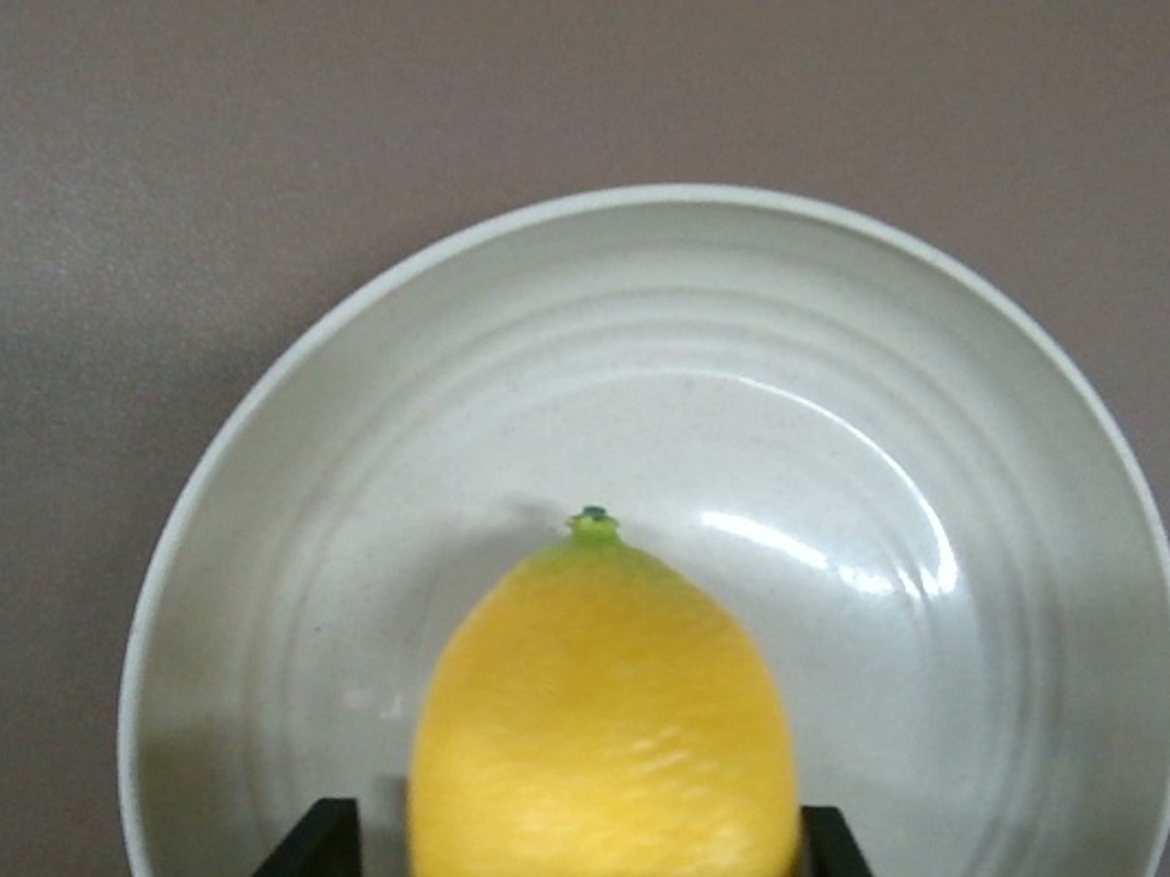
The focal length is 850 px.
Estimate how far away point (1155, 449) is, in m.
0.19
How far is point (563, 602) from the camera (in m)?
0.13
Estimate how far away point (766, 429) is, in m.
0.17
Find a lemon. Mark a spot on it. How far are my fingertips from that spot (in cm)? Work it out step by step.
Where the fingertips would meet: at (579, 854), depth ≈ 16.4 cm
Lemon: at (604, 808), depth ≈ 11.1 cm
Ahead = object depth − fingertip depth = 11.1 − 16.4 = -5.3 cm
Right of the fingertips ≈ 0.7 cm
Down from the fingertips ≈ -2.6 cm
Total distance = √(ahead² + right² + down²) = √((-5.3)² + 0.7² + (-2.6)²) = 5.9 cm
